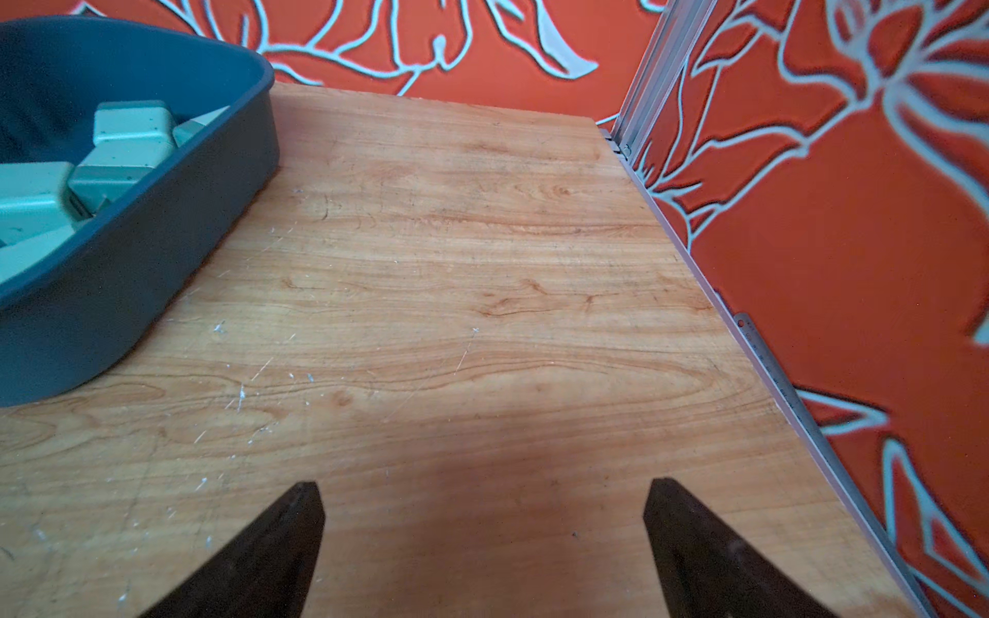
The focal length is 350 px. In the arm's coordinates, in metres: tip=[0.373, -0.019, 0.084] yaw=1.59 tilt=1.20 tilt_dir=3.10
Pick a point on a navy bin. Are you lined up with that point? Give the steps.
Navy bin: pixel (80, 305)
Going straight down, the gripper lands at: (457, 546)
Error right in the picture: about -0.159 m
Error up in the picture: about 0.062 m
Picture right, in the arm's axes = (cos(yaw), sin(yaw)) = (cos(1.59), sin(1.59)) = (-0.019, 1.000)
Picture up, in the arm's axes = (-sin(yaw), cos(yaw)) = (-1.000, -0.019)
Move = error right * picture right + error up * picture up = -0.159 * (-0.019, 1.000) + 0.062 * (-1.000, -0.019) = (-0.059, -0.160) m
New position = tip + move = (0.373, -0.019) + (-0.059, -0.160) = (0.314, -0.179) m
Distance to move = sqrt((-0.059)^2 + (-0.160)^2) = 0.171 m
Lined up (within 0.02 m)? 0.171 >= 0.02, so no
